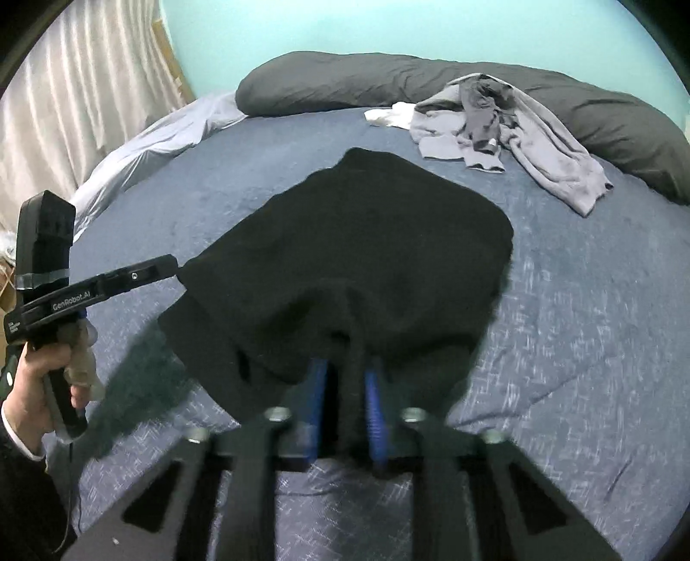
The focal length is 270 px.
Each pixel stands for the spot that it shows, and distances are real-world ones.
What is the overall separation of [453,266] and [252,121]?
1.06m

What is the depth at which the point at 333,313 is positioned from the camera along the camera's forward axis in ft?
0.42

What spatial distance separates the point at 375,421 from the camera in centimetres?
7.2

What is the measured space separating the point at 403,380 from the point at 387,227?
0.10 meters

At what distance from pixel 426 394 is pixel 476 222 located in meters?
0.13

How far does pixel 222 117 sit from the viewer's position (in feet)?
2.89

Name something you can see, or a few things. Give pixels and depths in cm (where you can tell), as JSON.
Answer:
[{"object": "black garment", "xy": [367, 242], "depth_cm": 16.5}, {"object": "pale sheet", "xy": [151, 143], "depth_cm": 74.6}, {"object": "long dark pillow", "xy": [345, 78], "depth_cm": 62.6}, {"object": "curtain", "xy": [78, 86]}, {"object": "blue bedspread", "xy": [582, 345]}]

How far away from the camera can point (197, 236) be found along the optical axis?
1.149 ft

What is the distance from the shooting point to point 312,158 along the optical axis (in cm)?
46.6

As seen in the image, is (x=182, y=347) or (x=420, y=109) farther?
(x=420, y=109)

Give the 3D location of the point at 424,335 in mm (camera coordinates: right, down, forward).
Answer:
(42, 21, 133)

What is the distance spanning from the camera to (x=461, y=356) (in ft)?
0.47

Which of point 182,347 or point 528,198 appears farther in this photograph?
point 528,198

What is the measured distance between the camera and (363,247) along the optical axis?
0.16 meters

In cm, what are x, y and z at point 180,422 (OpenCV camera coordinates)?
(-14.8, 11.5, 18.5)

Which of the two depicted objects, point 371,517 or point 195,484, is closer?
point 195,484

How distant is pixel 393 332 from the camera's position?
0.13 meters

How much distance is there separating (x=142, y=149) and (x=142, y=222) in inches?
21.18
